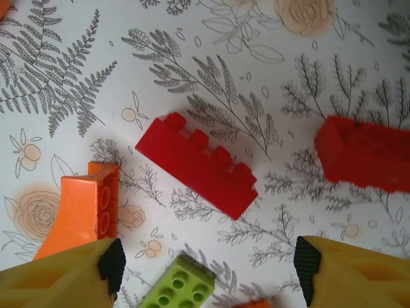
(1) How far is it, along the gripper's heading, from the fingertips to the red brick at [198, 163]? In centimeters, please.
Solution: Close to 3.9 cm.
